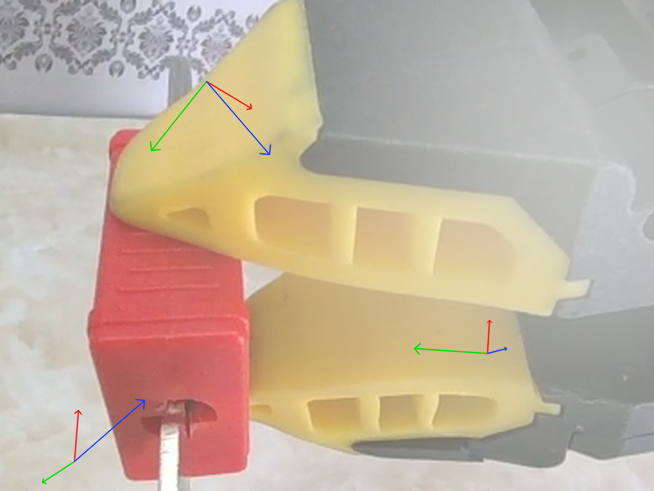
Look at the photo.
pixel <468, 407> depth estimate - 11.5 cm
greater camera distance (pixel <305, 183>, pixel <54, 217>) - pixel <54, 217>
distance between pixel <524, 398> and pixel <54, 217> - 45.2 cm
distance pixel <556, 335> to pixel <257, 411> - 5.0 cm
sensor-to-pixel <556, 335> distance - 10.6 cm
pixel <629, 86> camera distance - 9.3 cm
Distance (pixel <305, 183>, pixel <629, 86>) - 4.6 cm
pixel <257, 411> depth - 11.6 cm
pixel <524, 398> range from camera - 10.7 cm
